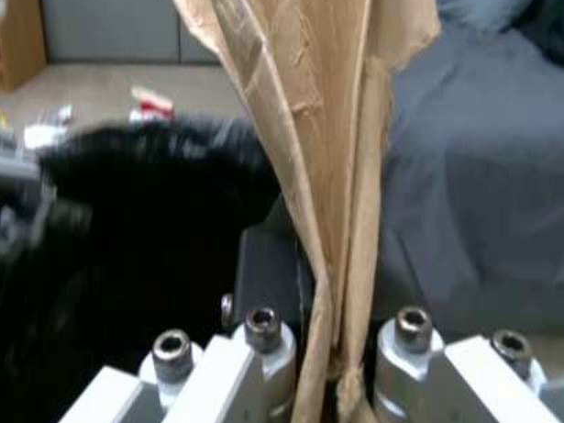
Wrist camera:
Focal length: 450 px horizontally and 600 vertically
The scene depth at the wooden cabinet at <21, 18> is 151.9 cm.
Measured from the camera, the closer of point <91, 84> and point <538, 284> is point <538, 284>.
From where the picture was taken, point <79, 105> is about 147.9 cm away.
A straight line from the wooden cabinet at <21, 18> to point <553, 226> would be 162.5 cm long.
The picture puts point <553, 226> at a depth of 60.8 cm.
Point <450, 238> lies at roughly 56.7 cm from the camera.
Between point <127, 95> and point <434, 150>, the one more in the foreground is point <434, 150>.
